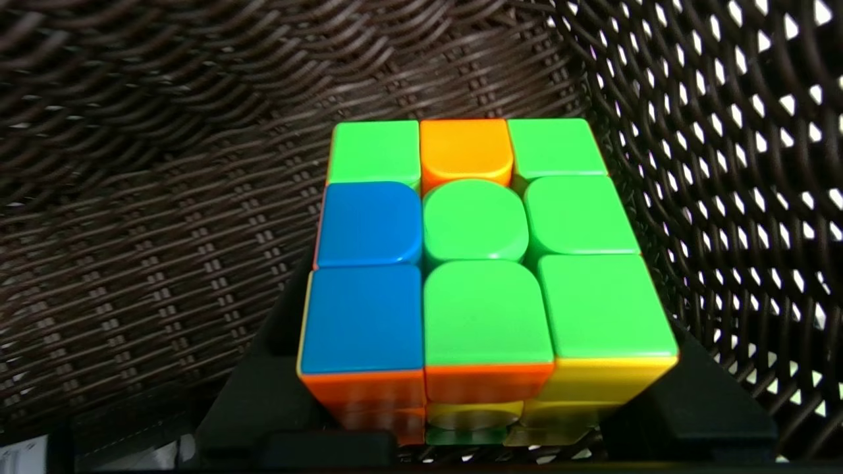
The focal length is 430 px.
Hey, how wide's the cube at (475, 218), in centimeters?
The physical width of the cube at (475, 218) comes out to 1.8 centimeters.

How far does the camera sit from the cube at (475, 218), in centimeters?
The depth of the cube at (475, 218) is 7.7 centimeters.

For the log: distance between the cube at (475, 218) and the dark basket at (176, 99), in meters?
The direct distance between the cube at (475, 218) and the dark basket at (176, 99) works out to 0.115 meters.

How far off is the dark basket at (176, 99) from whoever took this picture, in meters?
The dark basket at (176, 99) has a depth from the camera of 0.137 meters.

